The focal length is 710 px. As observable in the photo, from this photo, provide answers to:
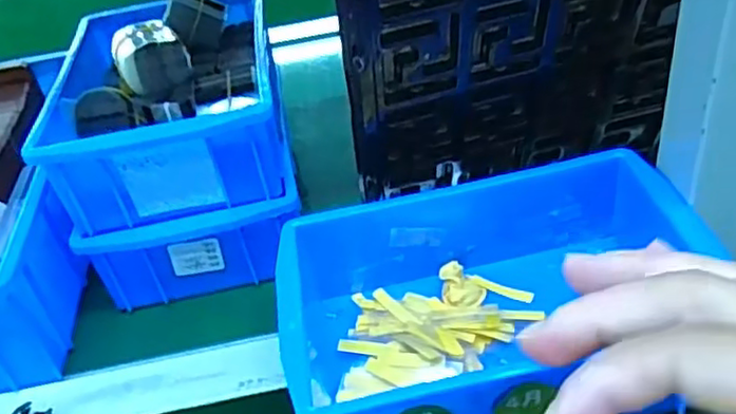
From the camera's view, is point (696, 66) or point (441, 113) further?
point (441, 113)

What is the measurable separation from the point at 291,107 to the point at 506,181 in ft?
0.832

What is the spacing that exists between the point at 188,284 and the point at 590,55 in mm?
271

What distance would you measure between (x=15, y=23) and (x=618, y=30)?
3.070 ft

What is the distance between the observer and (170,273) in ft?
1.418

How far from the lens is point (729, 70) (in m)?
0.302

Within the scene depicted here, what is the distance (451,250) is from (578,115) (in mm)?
112

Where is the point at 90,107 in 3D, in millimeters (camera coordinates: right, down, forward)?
(-172, -62, 444)

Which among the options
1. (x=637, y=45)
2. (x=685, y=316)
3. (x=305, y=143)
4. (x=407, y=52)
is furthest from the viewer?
(x=305, y=143)

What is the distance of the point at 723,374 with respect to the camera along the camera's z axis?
0.154m

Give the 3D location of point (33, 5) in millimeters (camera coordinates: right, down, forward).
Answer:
(-485, -291, 1048)

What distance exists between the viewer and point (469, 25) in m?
0.344

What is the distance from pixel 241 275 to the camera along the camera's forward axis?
0.441m

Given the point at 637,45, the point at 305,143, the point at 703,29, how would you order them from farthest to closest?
the point at 305,143 > the point at 637,45 > the point at 703,29

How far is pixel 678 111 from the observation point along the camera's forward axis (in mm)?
342

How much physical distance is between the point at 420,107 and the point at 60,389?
10.04 inches

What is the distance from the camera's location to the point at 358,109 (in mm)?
365

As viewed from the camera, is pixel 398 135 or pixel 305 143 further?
pixel 305 143

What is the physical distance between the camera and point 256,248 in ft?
1.412

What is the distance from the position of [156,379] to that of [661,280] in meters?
0.295

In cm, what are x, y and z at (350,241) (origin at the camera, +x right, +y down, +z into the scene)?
(-1.0, 2.0, 40.3)

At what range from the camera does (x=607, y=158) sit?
0.386 m
